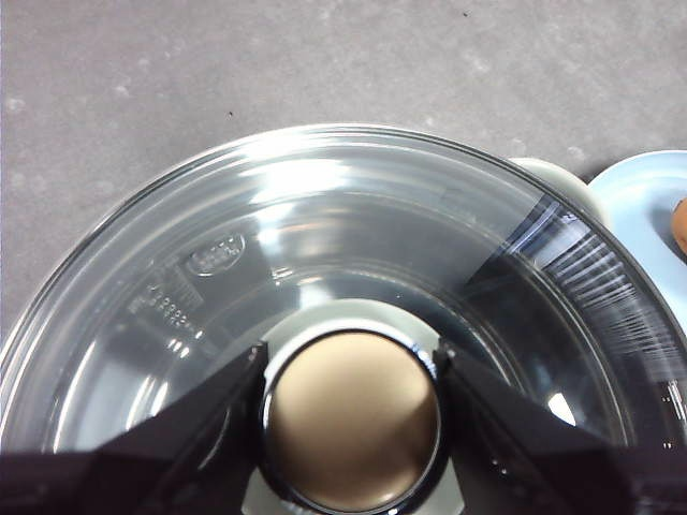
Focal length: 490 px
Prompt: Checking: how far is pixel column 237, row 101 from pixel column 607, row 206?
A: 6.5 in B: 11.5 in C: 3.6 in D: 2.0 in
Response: B

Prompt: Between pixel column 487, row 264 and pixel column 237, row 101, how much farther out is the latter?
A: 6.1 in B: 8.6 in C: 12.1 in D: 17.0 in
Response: B

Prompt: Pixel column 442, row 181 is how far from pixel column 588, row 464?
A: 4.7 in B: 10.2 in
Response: A

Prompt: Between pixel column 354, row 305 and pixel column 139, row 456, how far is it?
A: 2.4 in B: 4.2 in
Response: A

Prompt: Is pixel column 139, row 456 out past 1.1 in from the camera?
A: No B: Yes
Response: B

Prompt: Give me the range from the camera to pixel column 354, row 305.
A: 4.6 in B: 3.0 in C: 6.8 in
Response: A

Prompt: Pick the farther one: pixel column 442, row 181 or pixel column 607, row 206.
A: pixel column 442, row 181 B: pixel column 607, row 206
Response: B

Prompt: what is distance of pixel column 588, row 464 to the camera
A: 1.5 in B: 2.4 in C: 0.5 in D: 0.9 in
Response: B

